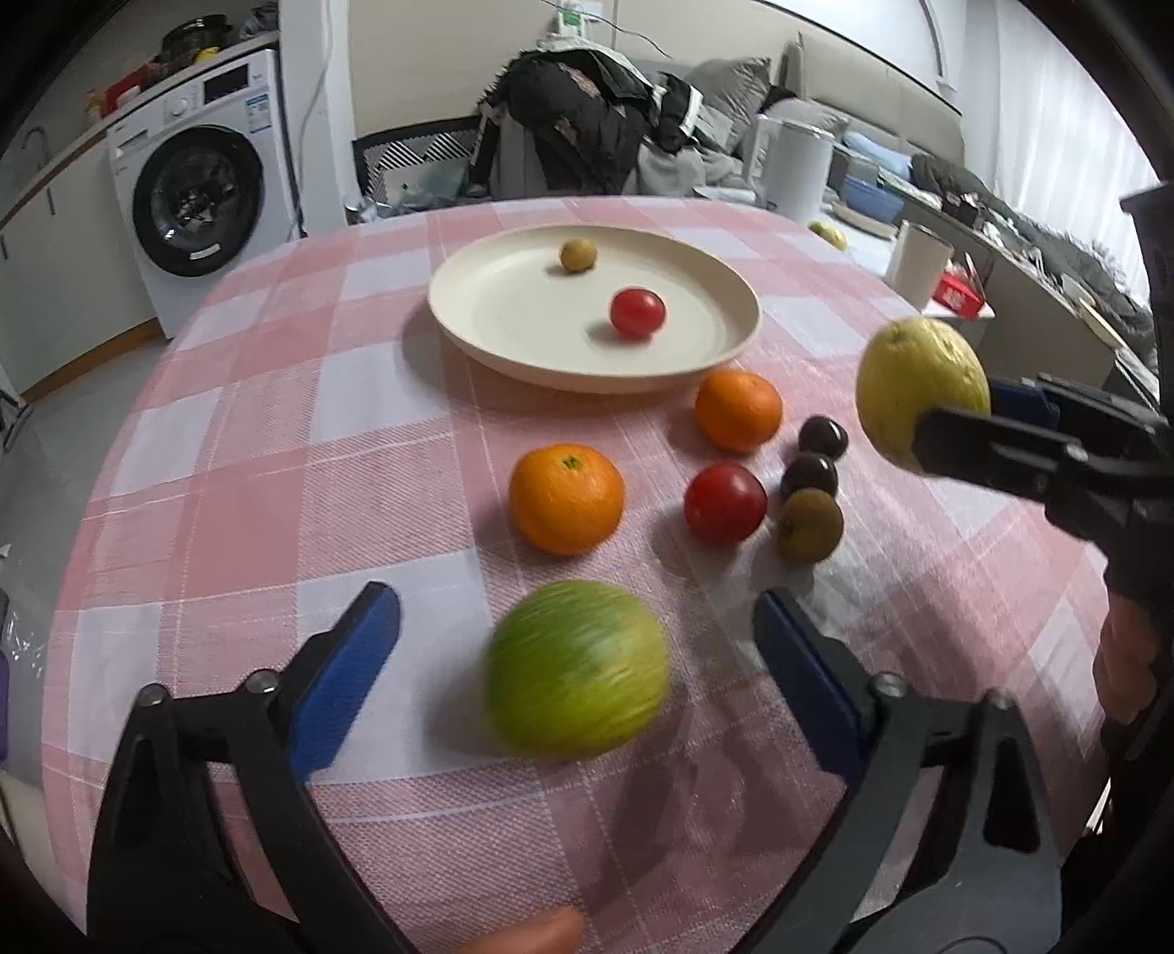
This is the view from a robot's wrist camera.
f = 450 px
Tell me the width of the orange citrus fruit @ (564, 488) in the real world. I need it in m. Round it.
Roughly 0.04 m.
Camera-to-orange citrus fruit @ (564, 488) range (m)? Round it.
I'd estimate 0.14 m.
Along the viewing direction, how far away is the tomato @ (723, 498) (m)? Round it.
0.15 m or so.
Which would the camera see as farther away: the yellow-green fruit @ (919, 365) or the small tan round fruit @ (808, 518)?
I think the small tan round fruit.
